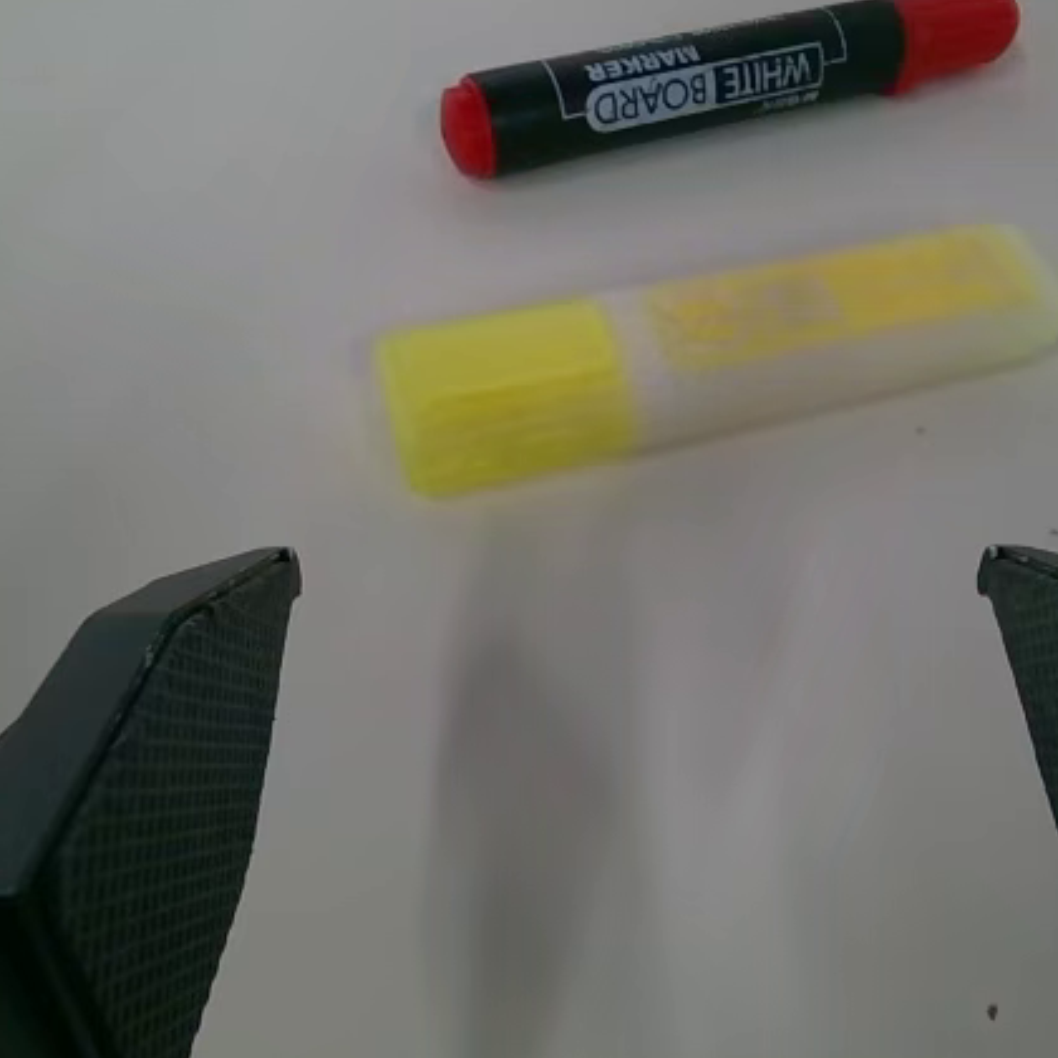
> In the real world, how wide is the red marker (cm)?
1.6 centimetres
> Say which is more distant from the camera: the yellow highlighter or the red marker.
the red marker
